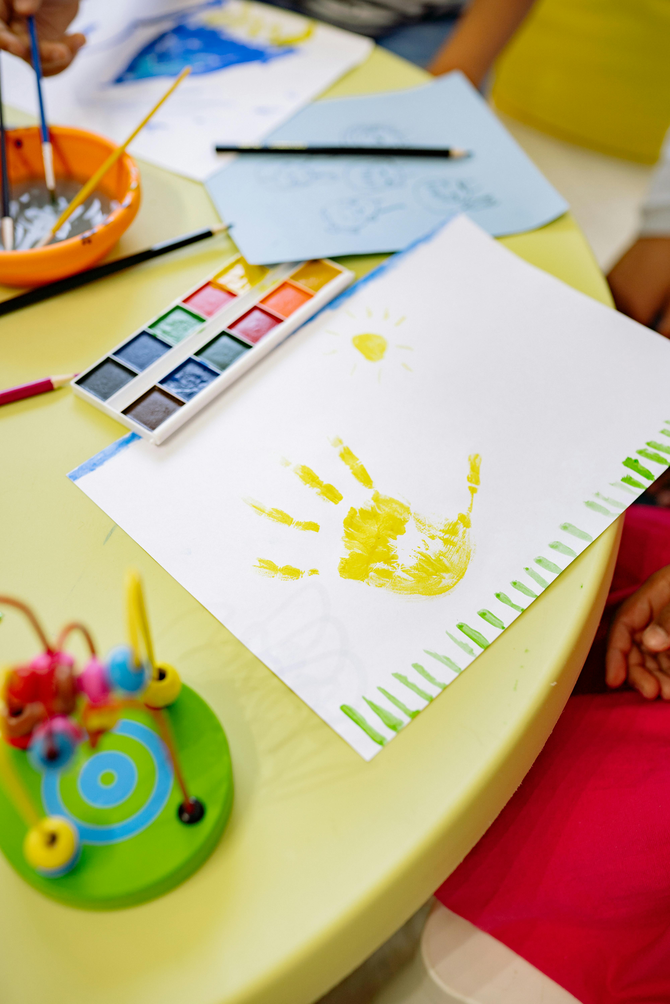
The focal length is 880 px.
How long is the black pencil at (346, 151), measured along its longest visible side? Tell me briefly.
Best guess, 183 mm.
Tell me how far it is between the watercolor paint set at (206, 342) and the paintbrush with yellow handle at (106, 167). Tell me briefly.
Close to 138 mm.
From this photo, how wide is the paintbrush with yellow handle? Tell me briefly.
Best guess: 6 mm.
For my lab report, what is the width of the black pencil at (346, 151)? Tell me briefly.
Looks like 6 mm.
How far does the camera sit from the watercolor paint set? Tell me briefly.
524 mm from the camera.
